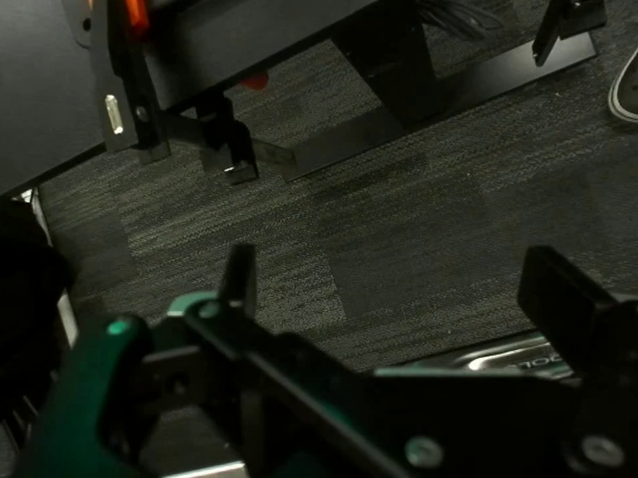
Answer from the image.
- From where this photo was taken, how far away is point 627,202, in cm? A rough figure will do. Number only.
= 93
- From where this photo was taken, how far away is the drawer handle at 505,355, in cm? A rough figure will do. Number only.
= 23
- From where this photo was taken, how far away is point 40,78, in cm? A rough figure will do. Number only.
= 30
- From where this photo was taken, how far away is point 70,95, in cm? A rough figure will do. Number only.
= 29
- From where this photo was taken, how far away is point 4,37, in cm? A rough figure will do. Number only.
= 30
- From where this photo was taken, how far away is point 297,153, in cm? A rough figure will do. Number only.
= 107
